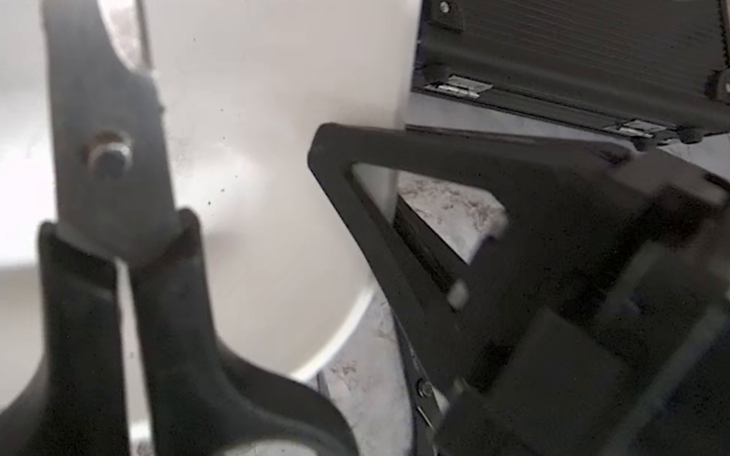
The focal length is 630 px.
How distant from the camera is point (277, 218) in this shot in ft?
0.712

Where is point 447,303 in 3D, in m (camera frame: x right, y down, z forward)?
(0.017, 0.017, 0.179)

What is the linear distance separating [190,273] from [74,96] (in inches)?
1.01

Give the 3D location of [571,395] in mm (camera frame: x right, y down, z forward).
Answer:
(36, 29, 149)

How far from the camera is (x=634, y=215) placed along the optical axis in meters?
0.161

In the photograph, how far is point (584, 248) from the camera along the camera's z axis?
160 millimetres

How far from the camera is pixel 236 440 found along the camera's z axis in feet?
0.287

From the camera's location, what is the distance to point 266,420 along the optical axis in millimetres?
89

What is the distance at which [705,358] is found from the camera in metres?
0.156

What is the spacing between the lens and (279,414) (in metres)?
0.090

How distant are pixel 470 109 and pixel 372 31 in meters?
0.263

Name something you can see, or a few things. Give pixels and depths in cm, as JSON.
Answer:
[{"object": "black-handled scissors", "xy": [103, 154], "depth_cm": 7.2}]

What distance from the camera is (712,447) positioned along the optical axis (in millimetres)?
154

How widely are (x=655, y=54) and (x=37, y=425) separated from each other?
47.0cm
